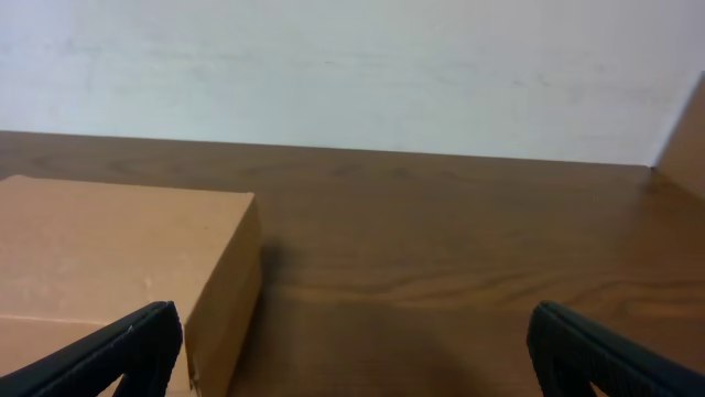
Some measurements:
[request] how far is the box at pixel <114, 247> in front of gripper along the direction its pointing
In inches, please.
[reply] 4.1
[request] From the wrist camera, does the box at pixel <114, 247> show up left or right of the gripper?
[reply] left
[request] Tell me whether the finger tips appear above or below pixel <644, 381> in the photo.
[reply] above
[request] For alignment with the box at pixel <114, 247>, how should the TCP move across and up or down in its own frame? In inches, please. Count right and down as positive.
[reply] [-5.5, 1.7]
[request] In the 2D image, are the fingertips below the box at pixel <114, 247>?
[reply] yes
